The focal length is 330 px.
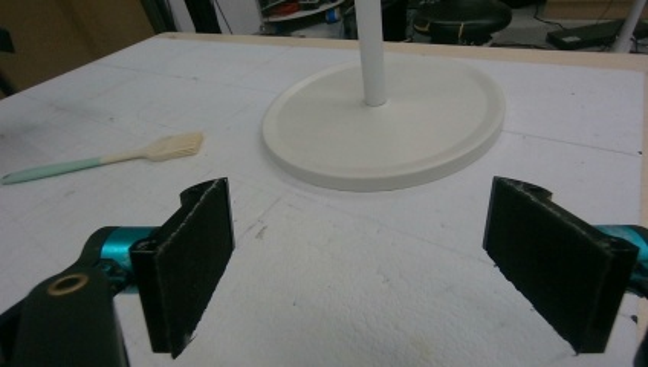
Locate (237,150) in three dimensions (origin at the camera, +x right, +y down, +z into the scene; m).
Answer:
(-0.076, -0.029, 0.294)

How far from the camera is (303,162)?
0.245 m

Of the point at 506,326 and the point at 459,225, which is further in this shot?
the point at 459,225

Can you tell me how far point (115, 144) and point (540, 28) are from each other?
243.4 centimetres

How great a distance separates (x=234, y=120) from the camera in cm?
34.2

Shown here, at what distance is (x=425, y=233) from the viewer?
0.190 m

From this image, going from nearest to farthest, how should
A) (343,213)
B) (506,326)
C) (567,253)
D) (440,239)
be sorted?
1. (567,253)
2. (506,326)
3. (440,239)
4. (343,213)

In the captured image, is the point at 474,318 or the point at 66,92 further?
the point at 66,92

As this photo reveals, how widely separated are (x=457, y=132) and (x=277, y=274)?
159 mm

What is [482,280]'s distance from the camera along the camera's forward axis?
163 millimetres

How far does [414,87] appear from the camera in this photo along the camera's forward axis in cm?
30.0

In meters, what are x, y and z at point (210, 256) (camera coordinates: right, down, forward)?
(-0.030, 0.019, 0.087)

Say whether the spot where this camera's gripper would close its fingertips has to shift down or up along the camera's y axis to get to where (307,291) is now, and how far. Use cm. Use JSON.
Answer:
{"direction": "down", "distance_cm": 5.1}

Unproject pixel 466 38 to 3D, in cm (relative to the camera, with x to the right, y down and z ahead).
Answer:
(45.4, -45.6, 104.6)

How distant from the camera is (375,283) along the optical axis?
172 mm

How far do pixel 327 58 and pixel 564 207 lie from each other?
12.71 inches

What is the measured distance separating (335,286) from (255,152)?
153 millimetres

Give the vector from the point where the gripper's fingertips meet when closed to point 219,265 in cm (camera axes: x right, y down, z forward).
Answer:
(-3.8, 1.6, -2.0)

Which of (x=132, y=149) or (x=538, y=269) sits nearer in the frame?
(x=538, y=269)

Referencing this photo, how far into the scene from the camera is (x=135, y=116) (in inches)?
15.55

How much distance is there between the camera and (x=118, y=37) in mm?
1689

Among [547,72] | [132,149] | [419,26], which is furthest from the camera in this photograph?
[419,26]

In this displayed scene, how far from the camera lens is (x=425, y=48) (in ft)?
1.340

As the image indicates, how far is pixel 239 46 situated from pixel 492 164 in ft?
1.490

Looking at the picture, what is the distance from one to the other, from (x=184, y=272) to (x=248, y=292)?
0.115 meters

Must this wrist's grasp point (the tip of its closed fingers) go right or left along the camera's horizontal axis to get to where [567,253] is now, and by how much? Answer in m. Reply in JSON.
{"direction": "right", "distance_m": 0.043}

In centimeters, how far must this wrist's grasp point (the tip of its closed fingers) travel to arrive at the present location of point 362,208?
10.3
